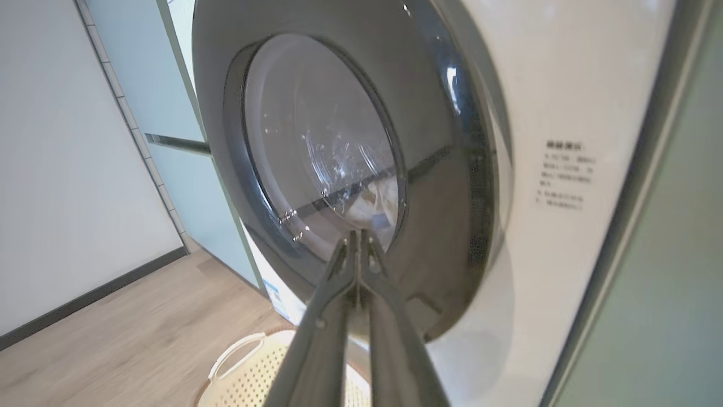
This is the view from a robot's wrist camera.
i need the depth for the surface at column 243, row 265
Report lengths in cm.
74.3 centimetres
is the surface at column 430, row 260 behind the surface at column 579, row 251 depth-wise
Yes
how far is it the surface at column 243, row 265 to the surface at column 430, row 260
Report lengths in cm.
63.7 centimetres
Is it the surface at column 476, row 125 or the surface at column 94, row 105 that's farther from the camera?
The surface at column 94, row 105
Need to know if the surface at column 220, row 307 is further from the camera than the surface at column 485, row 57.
Yes
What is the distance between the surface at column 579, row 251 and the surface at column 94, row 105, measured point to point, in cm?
123.7 centimetres
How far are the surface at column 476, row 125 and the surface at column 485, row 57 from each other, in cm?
5.0 centimetres
